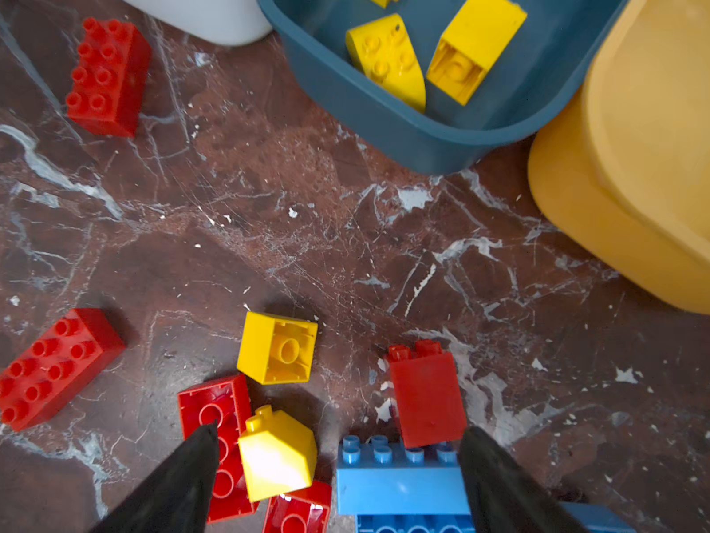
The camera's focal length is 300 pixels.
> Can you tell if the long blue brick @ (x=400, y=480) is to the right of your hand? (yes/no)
yes
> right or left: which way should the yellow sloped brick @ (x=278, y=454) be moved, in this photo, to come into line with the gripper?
right
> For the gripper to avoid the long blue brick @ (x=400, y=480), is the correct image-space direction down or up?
up
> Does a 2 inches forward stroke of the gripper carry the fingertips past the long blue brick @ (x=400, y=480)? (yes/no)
yes
